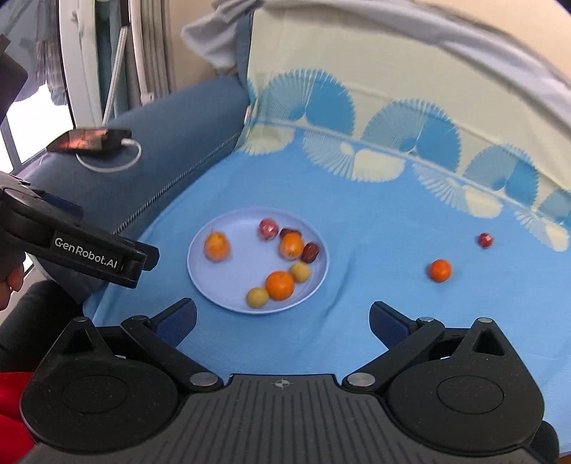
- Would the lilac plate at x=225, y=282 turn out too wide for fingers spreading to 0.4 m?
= nope
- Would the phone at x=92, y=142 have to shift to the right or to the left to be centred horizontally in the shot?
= right
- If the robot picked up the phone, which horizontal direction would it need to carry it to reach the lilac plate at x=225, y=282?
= right
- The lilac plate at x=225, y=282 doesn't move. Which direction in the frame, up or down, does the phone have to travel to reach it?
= down
